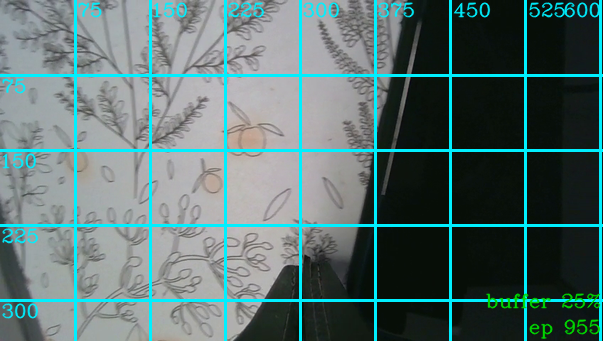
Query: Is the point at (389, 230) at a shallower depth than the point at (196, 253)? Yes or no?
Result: Yes.
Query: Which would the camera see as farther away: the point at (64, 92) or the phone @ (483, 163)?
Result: The point at (64, 92).
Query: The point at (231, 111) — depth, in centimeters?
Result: 9.5 cm.
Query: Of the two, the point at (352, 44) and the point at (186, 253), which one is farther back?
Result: The point at (186, 253).
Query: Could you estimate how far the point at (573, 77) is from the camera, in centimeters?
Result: 7.0 cm.
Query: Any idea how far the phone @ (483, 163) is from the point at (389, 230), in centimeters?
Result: 3.0 cm.
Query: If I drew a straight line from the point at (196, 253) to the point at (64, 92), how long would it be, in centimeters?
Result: 7.4 cm.
